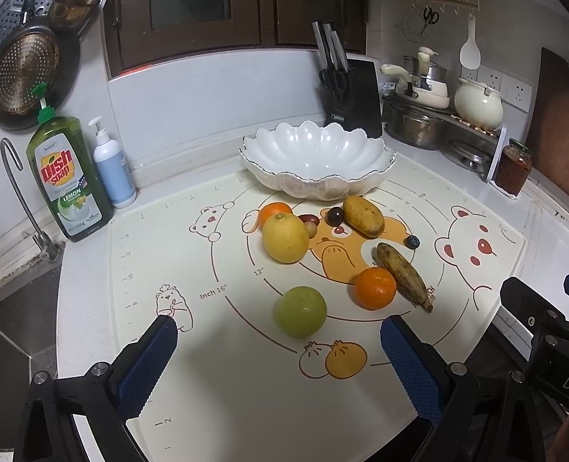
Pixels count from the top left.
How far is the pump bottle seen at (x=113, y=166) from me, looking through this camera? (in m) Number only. 0.36
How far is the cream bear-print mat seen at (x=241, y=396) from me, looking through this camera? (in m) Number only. 0.18
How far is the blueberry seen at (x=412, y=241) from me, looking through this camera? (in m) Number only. 0.31
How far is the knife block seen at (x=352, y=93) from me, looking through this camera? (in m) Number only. 0.52
